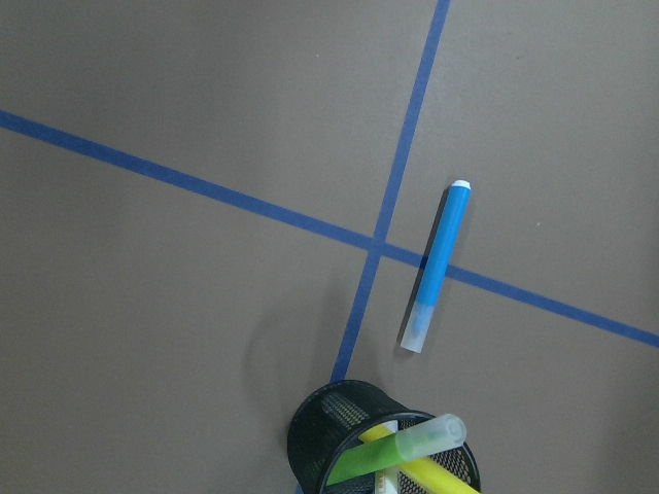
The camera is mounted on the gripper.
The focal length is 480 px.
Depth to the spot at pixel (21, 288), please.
273mm

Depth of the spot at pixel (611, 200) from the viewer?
379mm

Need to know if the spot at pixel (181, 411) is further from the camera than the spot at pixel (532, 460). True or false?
False

